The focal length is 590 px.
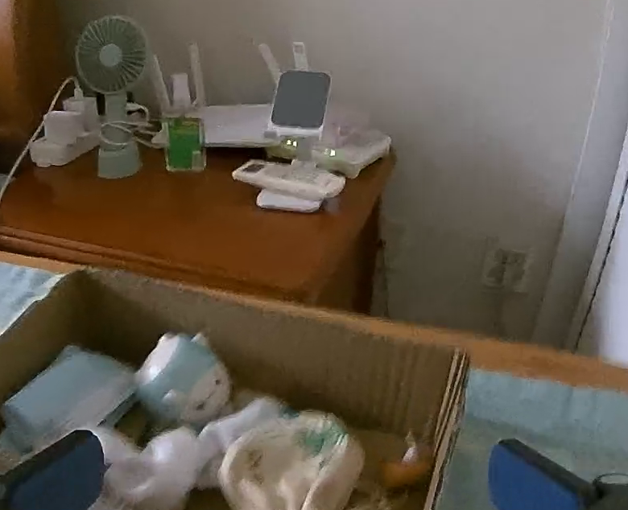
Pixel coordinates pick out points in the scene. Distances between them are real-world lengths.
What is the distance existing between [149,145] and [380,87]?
348 millimetres

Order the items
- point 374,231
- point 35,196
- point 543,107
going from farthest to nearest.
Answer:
point 374,231 → point 543,107 → point 35,196

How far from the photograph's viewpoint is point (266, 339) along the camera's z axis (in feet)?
1.025

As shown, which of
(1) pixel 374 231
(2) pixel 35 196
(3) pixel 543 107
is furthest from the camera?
(1) pixel 374 231

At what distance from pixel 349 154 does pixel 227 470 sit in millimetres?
572

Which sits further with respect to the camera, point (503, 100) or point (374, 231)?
point (374, 231)

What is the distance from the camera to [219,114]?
2.829ft

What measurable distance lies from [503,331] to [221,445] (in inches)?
31.71

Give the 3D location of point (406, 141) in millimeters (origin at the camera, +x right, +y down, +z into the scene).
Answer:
(139, -172, 890)

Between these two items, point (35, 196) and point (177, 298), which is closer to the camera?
point (177, 298)

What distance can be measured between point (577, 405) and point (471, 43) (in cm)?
60.2

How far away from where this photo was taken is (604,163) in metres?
0.788

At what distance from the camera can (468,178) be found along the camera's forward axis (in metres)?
0.888

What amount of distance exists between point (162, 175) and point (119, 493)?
58.3cm

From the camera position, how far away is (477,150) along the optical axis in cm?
86.4

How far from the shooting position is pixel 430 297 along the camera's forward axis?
100.8cm

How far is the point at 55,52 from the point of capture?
0.847m

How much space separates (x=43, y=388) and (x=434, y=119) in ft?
2.339

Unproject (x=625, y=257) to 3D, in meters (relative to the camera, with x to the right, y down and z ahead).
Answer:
(0.392, -0.003, 0.684)

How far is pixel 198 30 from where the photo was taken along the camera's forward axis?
893 millimetres

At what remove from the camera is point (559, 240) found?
2.911 ft

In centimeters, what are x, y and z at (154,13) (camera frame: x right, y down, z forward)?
(-25.5, -39.6, 89.5)

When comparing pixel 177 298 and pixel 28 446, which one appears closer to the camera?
pixel 28 446
